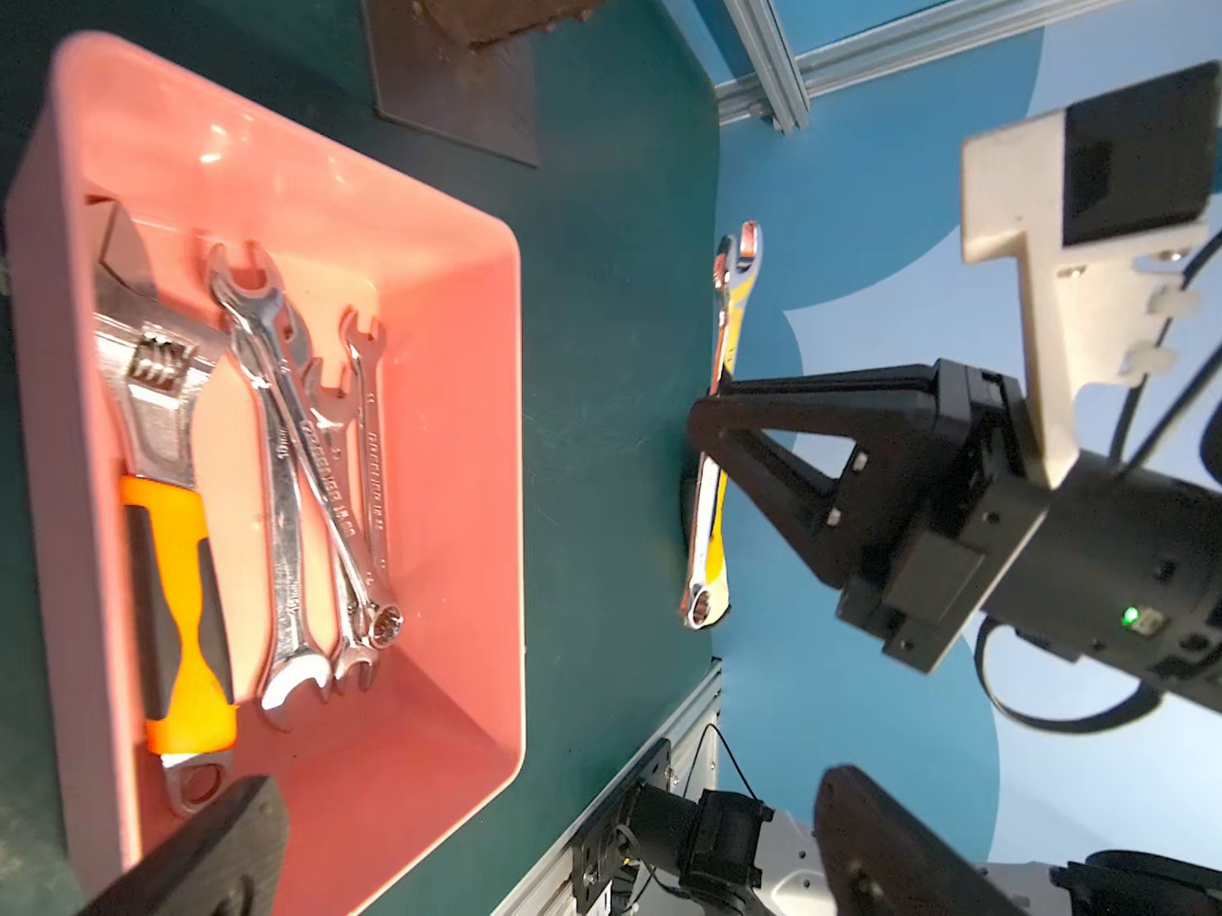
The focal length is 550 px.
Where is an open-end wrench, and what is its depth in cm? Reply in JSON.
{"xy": [298, 662], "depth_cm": 24.2}
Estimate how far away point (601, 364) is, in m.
0.459
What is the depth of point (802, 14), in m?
0.586
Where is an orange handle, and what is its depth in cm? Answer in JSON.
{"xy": [184, 656], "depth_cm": 19.4}
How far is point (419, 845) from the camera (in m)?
0.209
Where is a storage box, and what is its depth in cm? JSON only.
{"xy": [391, 761], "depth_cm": 25.0}
